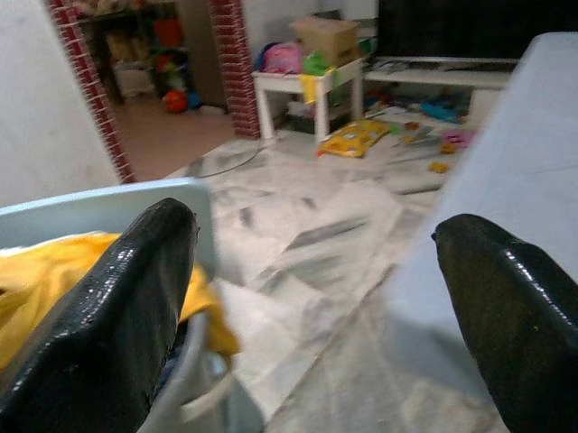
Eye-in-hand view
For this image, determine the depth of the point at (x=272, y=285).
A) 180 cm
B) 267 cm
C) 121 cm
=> C
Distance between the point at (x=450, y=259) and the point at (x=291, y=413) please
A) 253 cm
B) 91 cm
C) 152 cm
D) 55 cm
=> B
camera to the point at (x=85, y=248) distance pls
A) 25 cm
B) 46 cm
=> B
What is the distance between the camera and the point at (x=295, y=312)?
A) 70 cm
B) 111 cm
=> B
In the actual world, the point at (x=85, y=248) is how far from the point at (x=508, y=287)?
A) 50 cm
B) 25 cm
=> A
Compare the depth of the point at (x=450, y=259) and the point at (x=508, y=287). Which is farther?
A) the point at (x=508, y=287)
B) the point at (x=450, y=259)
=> B
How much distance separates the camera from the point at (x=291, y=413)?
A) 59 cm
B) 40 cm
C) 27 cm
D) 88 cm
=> D
